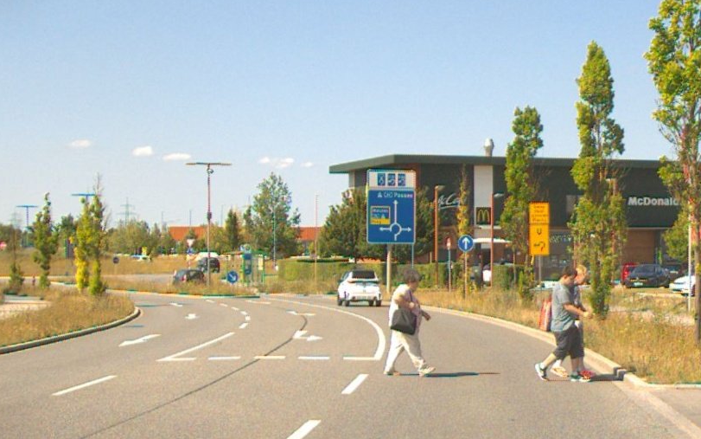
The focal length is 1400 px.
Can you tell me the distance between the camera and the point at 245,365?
21.8 meters

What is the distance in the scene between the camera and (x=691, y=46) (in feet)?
73.5

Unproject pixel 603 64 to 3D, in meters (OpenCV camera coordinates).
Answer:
(6.08, -3.55, 33.32)

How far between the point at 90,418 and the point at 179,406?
125 centimetres

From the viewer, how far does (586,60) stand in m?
33.5

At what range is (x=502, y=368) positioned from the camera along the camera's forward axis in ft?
70.1

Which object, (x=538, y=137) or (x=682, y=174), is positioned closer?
(x=682, y=174)

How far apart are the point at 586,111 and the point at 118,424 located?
21.8 metres

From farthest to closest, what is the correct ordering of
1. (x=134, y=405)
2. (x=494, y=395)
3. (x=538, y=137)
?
(x=538, y=137)
(x=494, y=395)
(x=134, y=405)

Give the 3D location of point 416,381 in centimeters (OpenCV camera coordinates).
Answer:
(90, 209, 1891)

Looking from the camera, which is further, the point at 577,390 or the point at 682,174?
the point at 682,174

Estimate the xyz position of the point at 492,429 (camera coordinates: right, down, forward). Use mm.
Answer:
(1362, 1931, 13327)

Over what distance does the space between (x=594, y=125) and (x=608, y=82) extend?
3.74ft

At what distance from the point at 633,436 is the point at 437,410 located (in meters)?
2.81

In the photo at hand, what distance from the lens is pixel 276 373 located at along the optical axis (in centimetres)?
2000

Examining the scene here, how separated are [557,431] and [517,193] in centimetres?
3093

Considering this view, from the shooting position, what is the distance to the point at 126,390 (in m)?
17.8

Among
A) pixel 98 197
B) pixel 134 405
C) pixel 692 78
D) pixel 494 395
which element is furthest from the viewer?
pixel 98 197

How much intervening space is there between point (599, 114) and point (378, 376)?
1566cm

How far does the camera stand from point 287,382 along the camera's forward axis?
729 inches

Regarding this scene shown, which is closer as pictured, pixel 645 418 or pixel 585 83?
pixel 645 418

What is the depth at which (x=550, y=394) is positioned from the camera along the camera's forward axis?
1720 cm

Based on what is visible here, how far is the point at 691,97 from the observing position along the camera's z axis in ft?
71.9
